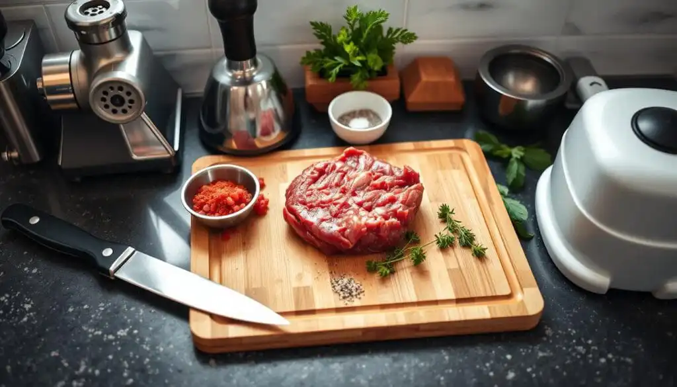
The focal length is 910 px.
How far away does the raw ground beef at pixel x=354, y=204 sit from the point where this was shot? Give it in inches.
Somewhere near 40.4 in.

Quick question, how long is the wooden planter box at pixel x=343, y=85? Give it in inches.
It's about 4.7 in long.

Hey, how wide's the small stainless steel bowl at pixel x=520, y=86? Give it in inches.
I'd put it at 4.8 in.

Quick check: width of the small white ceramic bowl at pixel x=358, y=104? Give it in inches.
It measures about 3.1 in.

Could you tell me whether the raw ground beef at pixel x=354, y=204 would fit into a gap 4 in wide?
No.

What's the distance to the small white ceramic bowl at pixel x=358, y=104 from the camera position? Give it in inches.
45.1 in, roughly.

